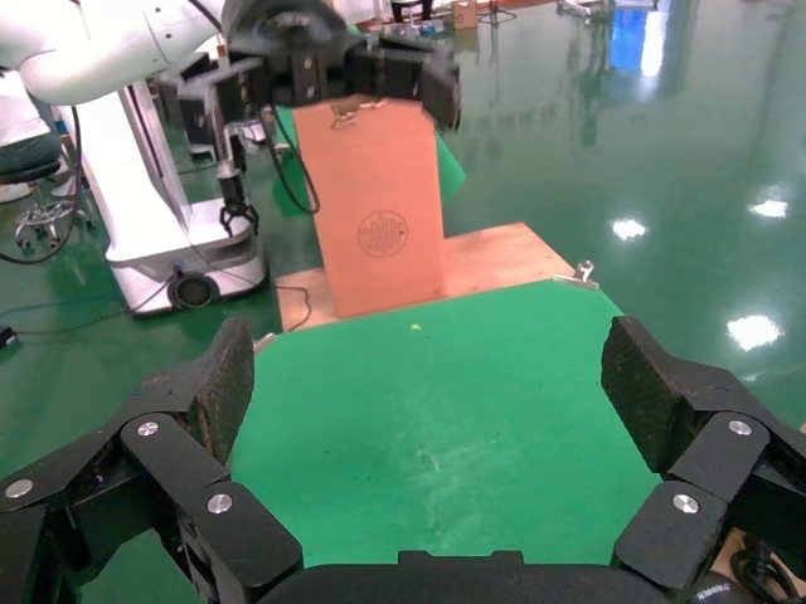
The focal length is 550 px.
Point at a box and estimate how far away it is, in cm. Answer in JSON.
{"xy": [368, 154], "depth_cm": 141.2}
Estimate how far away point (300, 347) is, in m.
0.799
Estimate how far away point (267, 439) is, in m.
0.658
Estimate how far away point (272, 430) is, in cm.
67.0
